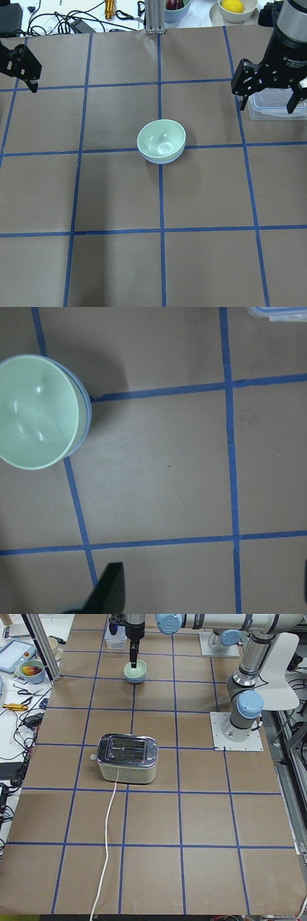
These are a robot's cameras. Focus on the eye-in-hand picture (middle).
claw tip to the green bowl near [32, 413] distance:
36 cm
